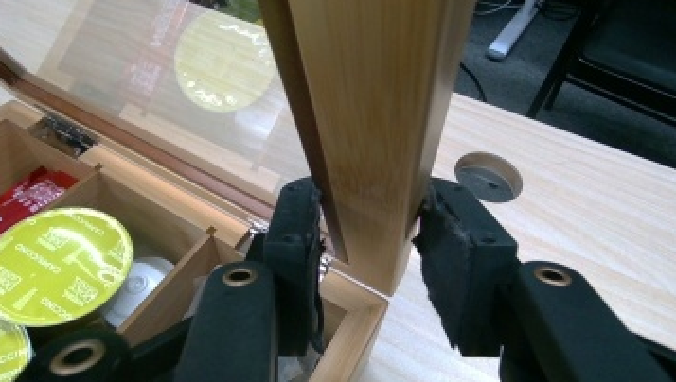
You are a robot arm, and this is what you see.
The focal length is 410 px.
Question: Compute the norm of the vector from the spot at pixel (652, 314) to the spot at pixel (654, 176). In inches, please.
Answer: 4.9 in

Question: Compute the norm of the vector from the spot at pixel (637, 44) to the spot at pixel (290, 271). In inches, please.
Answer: 41.3 in

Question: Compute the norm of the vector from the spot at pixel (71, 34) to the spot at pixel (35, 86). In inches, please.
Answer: 1.9 in

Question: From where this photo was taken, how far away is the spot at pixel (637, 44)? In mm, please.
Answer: 849 mm

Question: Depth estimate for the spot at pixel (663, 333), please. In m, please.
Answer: 0.237 m

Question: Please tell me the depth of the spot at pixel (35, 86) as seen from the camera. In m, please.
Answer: 0.215 m

